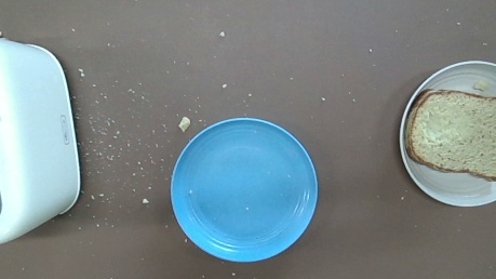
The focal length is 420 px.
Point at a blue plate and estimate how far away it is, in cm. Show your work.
Pixel: (244, 189)
Edge pixels: (171, 190), (318, 190)
Apparent span = 318 - 171 = 147 px
Real span ≈ 20.0 cm
Distance = focal length · real span / apparent span = 420 · 20.0 / 147 = 57.1 cm
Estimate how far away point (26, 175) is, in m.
0.43
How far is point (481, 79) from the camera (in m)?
0.57
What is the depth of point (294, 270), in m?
0.60
